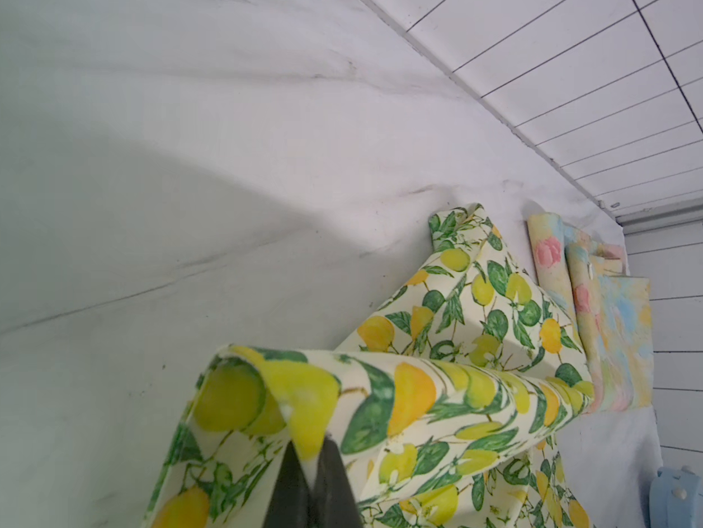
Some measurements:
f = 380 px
Check if point (62, 3) is closer to camera than point (239, 116). Yes
I want to know how far point (675, 250) is from the camera. Use m. Reply in plain English. Maybe 0.679 metres.
Compare point (444, 261) with point (665, 385): which one is closer to the camera? Reply in plain English. That's point (444, 261).
Distance to point (326, 329) exceeds distance to point (46, 377) by how much? Use m. Reply in plain English. It's 0.088 metres deeper.
Q: distance between point (46, 377) and point (665, 385)? Use m. Reply in plain English. Somewhere around 0.807 metres.
